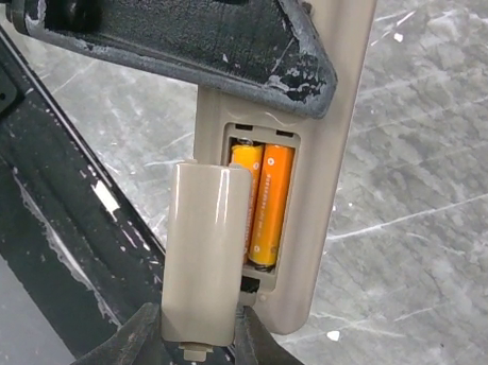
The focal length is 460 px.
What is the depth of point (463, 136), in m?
0.358
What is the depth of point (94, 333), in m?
0.411
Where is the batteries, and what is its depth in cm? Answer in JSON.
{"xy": [267, 203], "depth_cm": 14.8}
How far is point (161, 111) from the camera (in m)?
0.396
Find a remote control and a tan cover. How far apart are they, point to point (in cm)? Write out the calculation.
Remote control: at (323, 191), depth ≈ 14.6 cm
Tan cover: at (206, 256), depth ≈ 14.0 cm
Offset across the image ≈ 4.2 cm
Depth offset = 14.6 - 14.0 = 0.6 cm
Straight-line distance = sqrt(offset across the image^2 + depth offset^2) = sqrt(4.2^2 + 0.6^2) = 4.2 cm
